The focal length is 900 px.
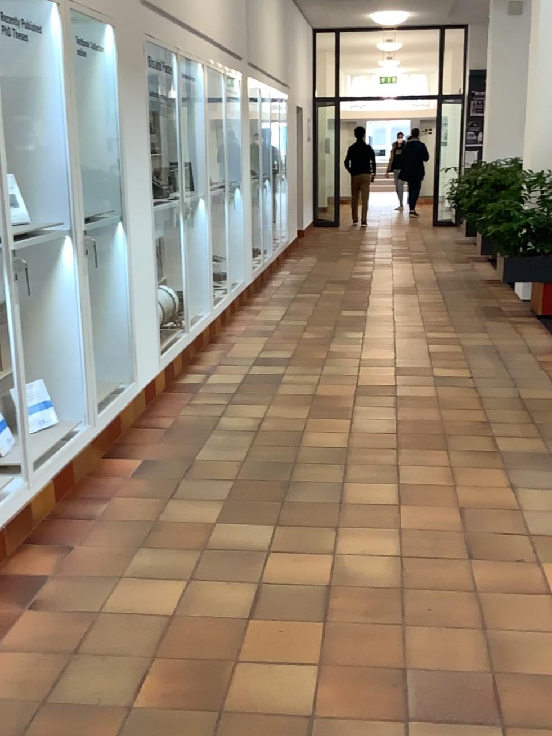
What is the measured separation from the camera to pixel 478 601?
3.01m

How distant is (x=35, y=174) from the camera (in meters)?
4.12

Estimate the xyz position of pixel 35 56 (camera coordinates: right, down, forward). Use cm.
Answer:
(-108, -139, 403)

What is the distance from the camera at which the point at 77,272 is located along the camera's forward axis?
4.48 meters

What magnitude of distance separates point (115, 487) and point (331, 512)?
3.33ft

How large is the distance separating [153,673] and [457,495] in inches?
69.5

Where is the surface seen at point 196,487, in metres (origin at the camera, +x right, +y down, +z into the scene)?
(-0.37, 0.55, 4.11)

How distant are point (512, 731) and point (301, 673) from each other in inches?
24.5

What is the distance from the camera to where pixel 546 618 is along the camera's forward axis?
289 centimetres

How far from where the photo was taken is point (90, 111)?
466 centimetres

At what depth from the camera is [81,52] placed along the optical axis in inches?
179

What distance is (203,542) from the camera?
139 inches

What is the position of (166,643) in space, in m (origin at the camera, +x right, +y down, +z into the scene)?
(-0.34, 0.86, 2.80)

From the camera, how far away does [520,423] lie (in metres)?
4.87

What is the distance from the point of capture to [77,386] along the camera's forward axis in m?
4.51

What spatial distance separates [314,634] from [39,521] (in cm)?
140
